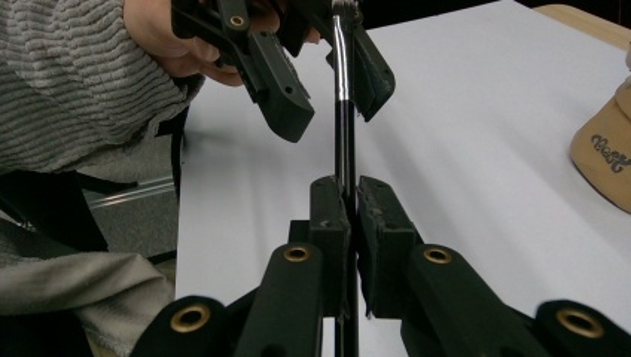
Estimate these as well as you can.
Query: In terms of distance from the camera, does the spot at column 479, row 161 exceed the spot at column 179, row 174?
A: No
B: Yes
Result: A: No
Query: Camera distance of the spot at column 601, row 287?
A: 19.3 cm
B: 9.1 cm
C: 40.9 cm
Result: A: 19.3 cm
Query: Which has more distance from the camera: the spot at column 353, row 61 or the spot at column 407, row 70?
A: the spot at column 407, row 70
B: the spot at column 353, row 61
Result: A: the spot at column 407, row 70
Query: how far is it the spot at column 479, row 161 to the spot at column 407, row 70
A: 11.1 cm
B: 16.4 cm
Result: B: 16.4 cm
Query: please estimate depth for the spot at column 456, row 326
A: 8.1 cm
B: 4.9 cm
Result: B: 4.9 cm
Query: Guess how far the spot at column 561, row 36 is from the lens.
A: 19.2 cm
B: 27.8 cm
C: 40.4 cm
D: 13.2 cm
Result: C: 40.4 cm
Query: How far off is the spot at column 179, row 174 from the spot at column 456, row 326?
A: 149.4 cm
B: 31.8 cm
C: 323.7 cm
D: 68.9 cm
Result: B: 31.8 cm
